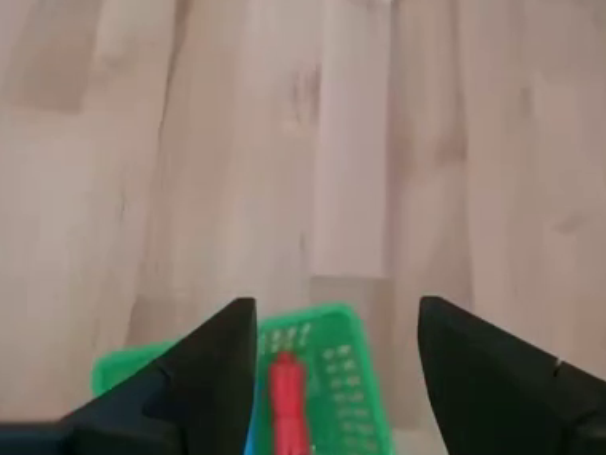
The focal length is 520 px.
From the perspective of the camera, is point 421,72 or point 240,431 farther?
point 421,72

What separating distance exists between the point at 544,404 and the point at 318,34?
1.007ft

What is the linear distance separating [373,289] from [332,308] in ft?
0.231

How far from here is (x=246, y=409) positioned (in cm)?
9.1

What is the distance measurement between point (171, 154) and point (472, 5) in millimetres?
228

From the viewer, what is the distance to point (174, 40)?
0.319 m

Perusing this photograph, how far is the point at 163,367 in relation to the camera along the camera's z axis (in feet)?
0.235

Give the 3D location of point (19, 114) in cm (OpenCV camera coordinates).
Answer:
(-16.3, -6.5, 29.3)

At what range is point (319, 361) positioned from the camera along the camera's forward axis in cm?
25.9

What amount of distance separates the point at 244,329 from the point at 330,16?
0.964 ft

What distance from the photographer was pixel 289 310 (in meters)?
0.279

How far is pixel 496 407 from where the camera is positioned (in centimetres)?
7.4

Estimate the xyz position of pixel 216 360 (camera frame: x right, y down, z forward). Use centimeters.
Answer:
(-1.3, 1.9, 7.5)

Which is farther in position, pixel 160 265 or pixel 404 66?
pixel 404 66

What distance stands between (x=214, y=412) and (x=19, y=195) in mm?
257

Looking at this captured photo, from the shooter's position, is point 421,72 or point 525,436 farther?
point 421,72

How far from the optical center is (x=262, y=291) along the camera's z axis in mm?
280

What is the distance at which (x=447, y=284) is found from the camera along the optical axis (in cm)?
29.3

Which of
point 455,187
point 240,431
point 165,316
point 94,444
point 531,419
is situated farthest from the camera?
point 455,187

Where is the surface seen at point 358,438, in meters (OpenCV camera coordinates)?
(0.025, 0.097, 0.235)

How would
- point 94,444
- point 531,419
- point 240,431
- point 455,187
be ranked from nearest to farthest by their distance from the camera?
point 94,444, point 531,419, point 240,431, point 455,187

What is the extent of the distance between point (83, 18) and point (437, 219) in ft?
0.815

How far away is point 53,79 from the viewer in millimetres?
302
